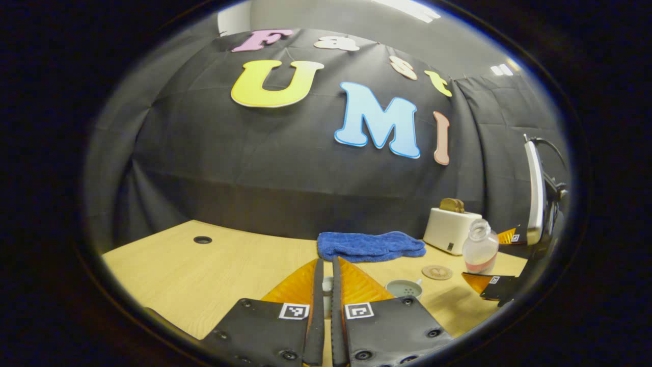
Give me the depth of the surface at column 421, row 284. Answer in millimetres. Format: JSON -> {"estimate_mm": 267}
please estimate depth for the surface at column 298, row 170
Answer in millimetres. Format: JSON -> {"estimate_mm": 532}
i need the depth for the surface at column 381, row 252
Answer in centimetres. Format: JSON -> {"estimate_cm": 43.0}
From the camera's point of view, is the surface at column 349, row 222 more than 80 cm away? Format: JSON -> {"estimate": false}
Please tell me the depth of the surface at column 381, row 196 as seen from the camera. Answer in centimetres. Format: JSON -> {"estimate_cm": 59.3}
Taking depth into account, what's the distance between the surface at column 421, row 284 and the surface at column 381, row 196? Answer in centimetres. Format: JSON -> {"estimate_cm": 39.4}
